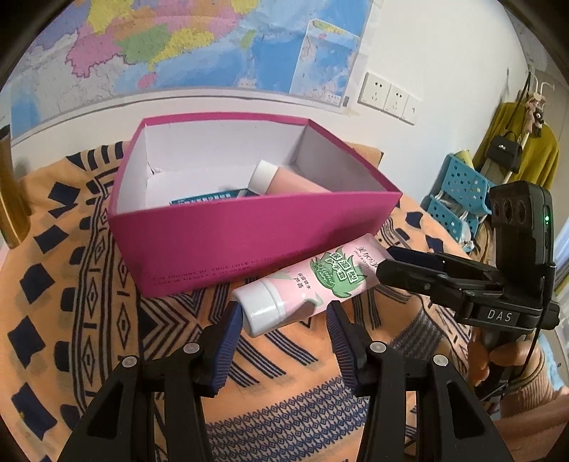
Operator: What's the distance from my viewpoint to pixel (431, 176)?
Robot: Maybe 729 mm.
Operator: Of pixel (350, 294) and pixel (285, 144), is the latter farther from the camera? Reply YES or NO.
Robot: YES
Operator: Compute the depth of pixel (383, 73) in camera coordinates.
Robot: It's 361 mm away.
